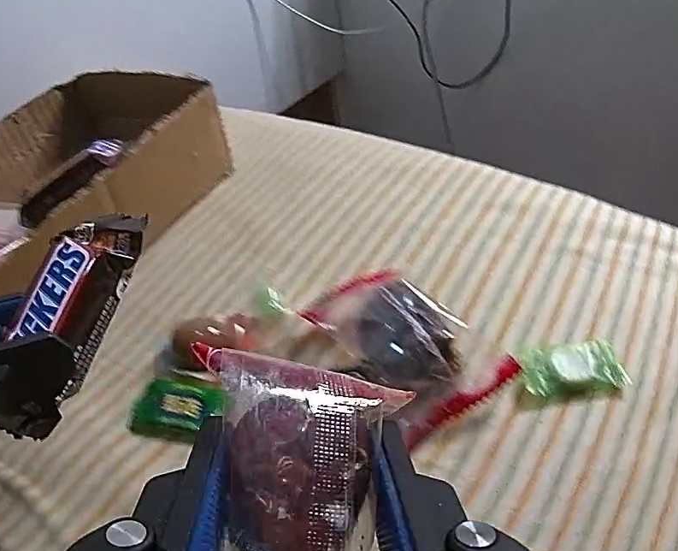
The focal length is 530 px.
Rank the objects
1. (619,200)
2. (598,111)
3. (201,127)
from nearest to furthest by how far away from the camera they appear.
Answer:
(201,127), (598,111), (619,200)

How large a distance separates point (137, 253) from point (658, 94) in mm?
569

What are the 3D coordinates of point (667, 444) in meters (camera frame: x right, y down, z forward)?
(0.135, 0.065, 0.176)

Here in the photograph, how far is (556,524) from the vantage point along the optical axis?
0.536 ft

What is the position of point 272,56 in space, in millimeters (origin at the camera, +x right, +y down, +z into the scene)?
(-80, -277, 623)

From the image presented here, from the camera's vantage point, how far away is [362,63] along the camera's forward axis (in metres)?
0.712

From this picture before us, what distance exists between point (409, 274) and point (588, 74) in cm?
43.8

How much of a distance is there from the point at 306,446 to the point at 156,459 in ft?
0.418

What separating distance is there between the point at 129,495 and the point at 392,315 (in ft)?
0.417

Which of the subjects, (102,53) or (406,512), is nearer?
(406,512)

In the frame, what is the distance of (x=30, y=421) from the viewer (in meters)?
0.131

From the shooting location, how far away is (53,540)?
0.555 feet

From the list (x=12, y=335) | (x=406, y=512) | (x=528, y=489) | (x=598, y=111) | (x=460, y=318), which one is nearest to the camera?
(x=406, y=512)

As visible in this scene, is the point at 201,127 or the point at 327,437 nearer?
the point at 327,437

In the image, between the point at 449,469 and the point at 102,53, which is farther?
the point at 102,53

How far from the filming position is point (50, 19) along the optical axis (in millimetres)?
375

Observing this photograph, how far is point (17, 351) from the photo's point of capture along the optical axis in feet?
0.403

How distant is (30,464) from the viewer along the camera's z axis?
196mm

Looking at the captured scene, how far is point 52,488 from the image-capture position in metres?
0.187

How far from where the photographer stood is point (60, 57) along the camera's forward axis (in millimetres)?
401

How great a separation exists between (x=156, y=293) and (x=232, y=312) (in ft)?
0.162

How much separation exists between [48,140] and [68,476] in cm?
29.1

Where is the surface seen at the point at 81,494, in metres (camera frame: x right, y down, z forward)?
(-0.105, 0.090, 0.185)
